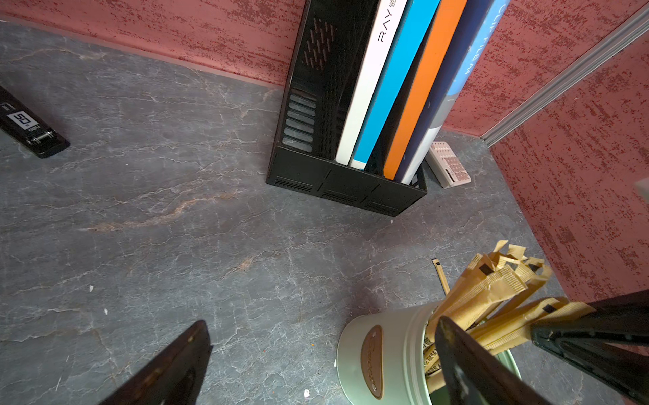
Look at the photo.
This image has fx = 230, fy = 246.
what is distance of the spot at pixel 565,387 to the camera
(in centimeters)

40.9 centimeters

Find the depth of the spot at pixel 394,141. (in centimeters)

31.4 centimeters

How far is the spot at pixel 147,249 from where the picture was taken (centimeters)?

27.3 centimeters

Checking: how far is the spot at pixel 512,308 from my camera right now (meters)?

0.186 meters

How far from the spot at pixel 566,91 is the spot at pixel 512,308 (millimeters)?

741 millimeters

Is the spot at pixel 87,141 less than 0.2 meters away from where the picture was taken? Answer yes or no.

no

